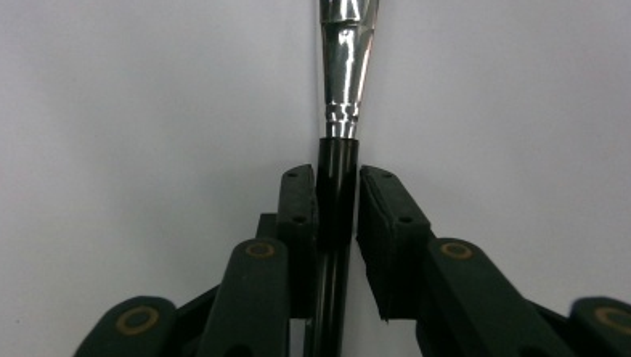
- the brush located at (344, 77) z-depth: 0.088 m
- camera-to-spot at pixel (387, 270) distance: 0.071 m
- the spot at pixel (222, 245) distance from lens: 0.110 m
- measured depth of the spot at pixel (291, 76): 0.109 m
- the spot at pixel (554, 205) depth value: 0.116 m
- measured depth of the spot at pixel (310, 129): 0.110 m
